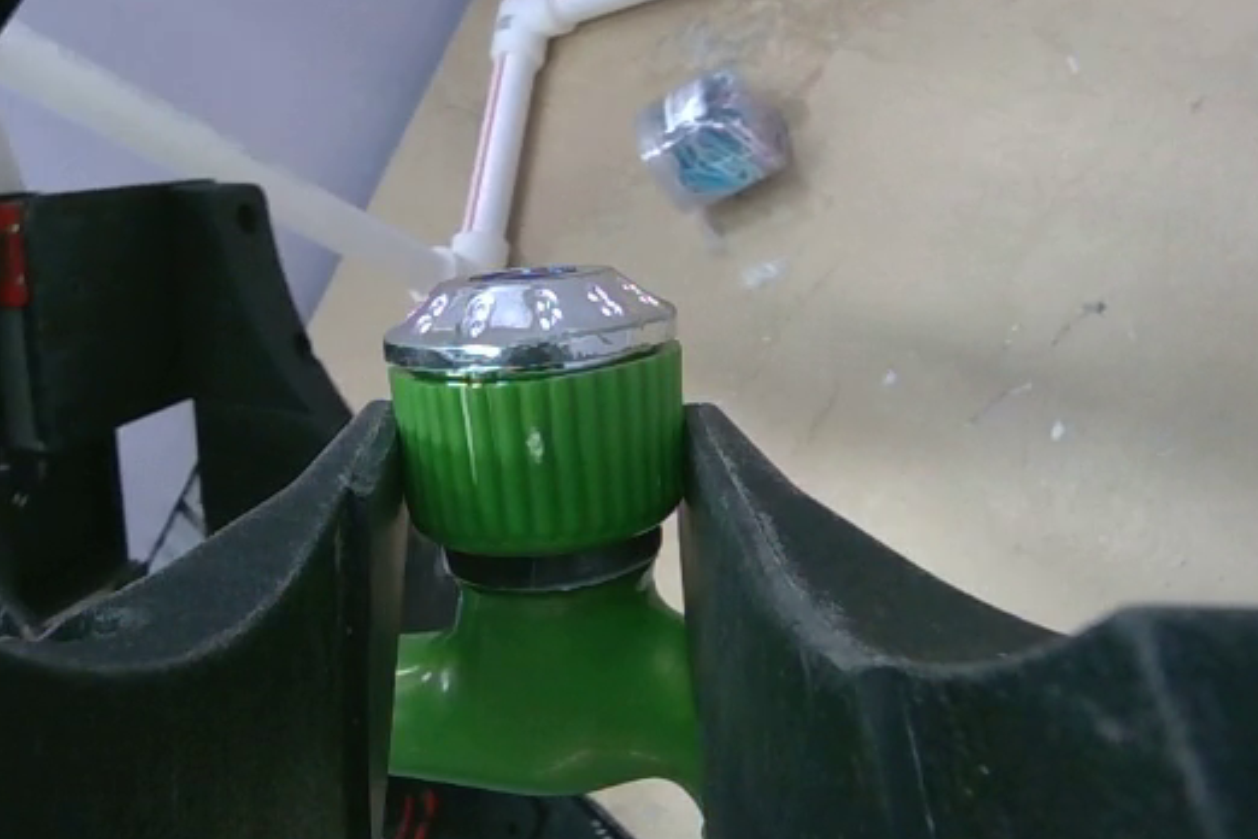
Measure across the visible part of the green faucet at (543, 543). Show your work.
Physical size ~ 6.9 cm
Opposite edges: (540, 268), (546, 794)
Size in pixels = sqrt((546 - 540)**2 + (794 - 268)**2) = 526 px
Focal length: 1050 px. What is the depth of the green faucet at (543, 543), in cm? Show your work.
Depth = focal length * physical size / size in pixels = 1050 * 6.9 / 526 = 13.8 cm
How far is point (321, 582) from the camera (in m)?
0.090
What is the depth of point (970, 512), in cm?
40.0
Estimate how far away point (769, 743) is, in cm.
8.2
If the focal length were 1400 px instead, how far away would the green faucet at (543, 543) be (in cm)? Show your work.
Depth = focal length * physical size / size in pixels = 1400 * 6.9 / 526 = 18.4 cm
